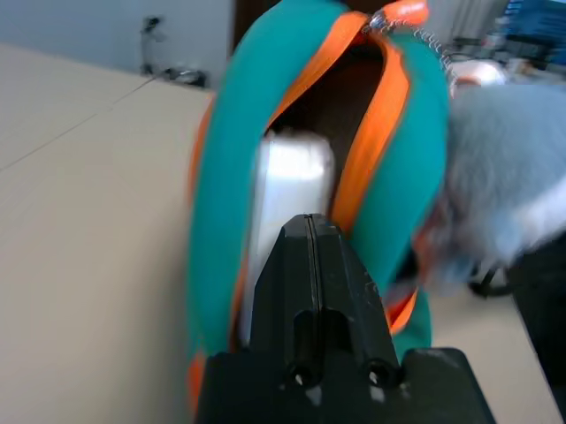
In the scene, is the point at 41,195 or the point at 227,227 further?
the point at 41,195

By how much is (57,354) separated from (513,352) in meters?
0.38

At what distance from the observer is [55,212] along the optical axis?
0.35m

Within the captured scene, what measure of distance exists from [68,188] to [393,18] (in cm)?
37.5

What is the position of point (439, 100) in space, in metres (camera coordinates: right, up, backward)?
(0.054, 0.039, -0.120)

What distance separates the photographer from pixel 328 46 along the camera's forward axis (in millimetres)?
134

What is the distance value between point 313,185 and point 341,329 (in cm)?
5.7

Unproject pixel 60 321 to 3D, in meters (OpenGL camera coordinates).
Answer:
(-0.170, -0.082, -0.264)

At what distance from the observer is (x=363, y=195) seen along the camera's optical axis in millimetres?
110

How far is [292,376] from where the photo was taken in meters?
0.07

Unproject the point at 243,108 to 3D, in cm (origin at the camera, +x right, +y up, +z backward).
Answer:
(-1.5, 3.9, -12.9)

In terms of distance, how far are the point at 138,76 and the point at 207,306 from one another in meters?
0.68

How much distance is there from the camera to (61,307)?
273mm

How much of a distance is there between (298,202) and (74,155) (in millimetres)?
413

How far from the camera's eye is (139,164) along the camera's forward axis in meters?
0.44

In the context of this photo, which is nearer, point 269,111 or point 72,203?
point 269,111

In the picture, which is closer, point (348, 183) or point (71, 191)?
point (348, 183)

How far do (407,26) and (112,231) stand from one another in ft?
1.03

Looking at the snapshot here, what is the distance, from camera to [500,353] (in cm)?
31.1

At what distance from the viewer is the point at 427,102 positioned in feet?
0.38

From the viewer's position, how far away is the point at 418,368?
6.3 cm
